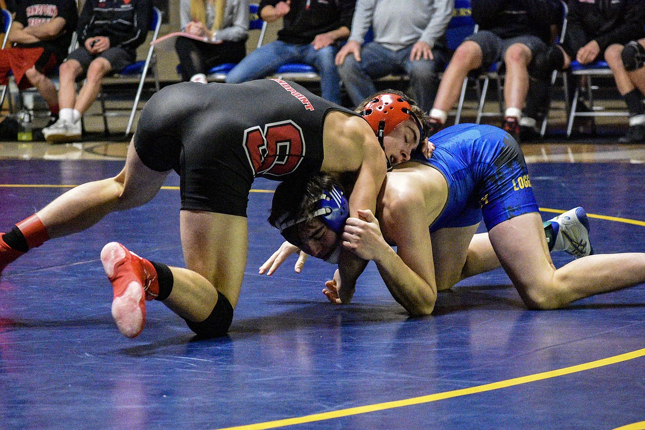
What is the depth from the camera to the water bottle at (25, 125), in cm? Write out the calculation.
Edge pixels: (24, 109), (24, 141)
Physical span parallel to the image plane ≈ 30.1 cm
Span in the image = 141 − 109 = 32 px
Focal length ≈ 1780 px
Distance = focal length × physical span / span in the image = 1780 × 30.1 / 32 = 1674.3 cm
